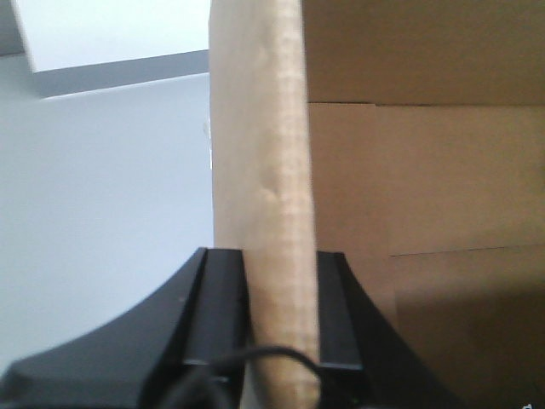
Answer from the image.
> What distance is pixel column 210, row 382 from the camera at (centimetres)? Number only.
7.0
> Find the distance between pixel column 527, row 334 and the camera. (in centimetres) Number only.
34.7
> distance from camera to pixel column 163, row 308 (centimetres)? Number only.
8.3
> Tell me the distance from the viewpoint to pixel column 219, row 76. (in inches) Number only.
7.4
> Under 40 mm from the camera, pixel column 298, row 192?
no
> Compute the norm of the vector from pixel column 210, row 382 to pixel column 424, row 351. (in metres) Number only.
0.310
